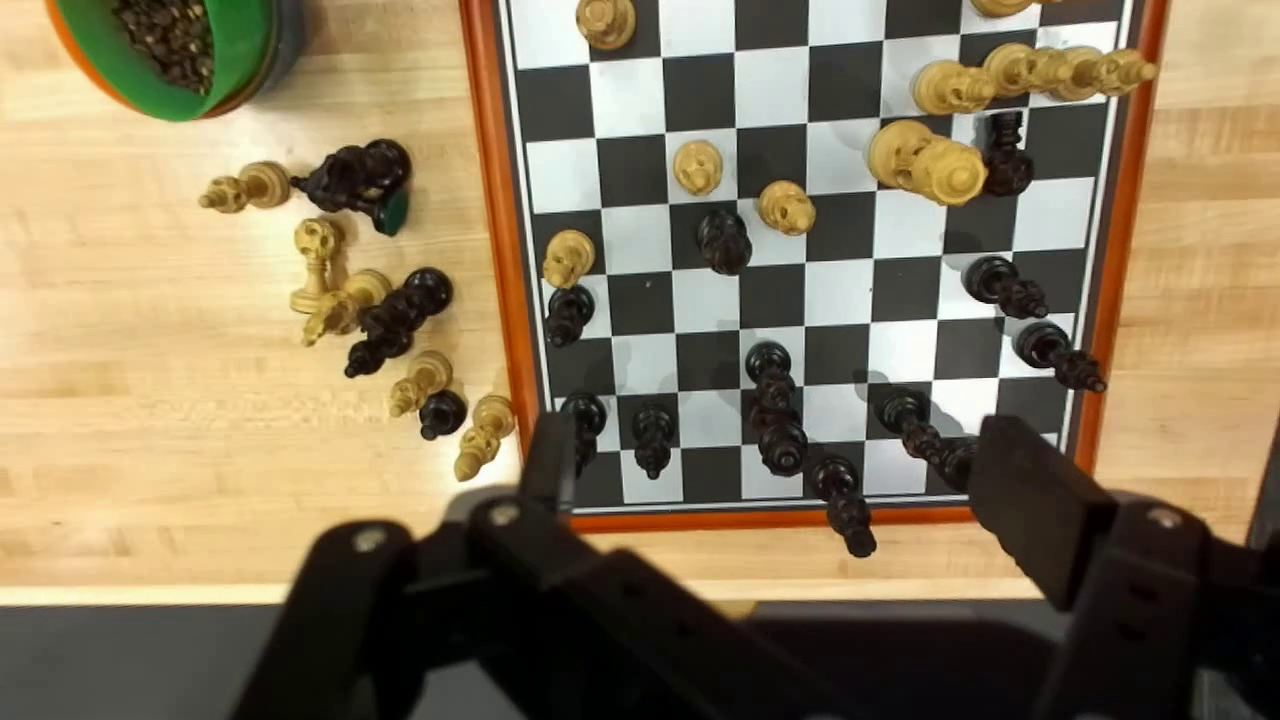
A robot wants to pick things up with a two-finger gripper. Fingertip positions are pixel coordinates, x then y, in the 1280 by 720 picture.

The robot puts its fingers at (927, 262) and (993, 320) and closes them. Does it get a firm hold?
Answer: No

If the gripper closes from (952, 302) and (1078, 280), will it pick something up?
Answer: Yes

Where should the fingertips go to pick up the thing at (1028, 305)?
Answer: [[984, 350], [1043, 235]]

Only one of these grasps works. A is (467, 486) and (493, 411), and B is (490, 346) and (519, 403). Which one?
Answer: A

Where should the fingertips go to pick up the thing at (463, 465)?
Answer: [[464, 421], [490, 475]]

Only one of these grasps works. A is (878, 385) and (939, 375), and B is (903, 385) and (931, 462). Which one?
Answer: B

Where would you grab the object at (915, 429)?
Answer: [[888, 436], [937, 417]]

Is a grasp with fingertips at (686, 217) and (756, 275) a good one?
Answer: Yes

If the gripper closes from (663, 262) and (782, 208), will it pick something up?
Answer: No

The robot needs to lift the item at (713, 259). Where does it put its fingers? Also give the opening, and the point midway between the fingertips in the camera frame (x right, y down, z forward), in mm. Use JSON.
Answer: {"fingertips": [[683, 251], [764, 226]], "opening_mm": 47, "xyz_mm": [46, -68, 407]}

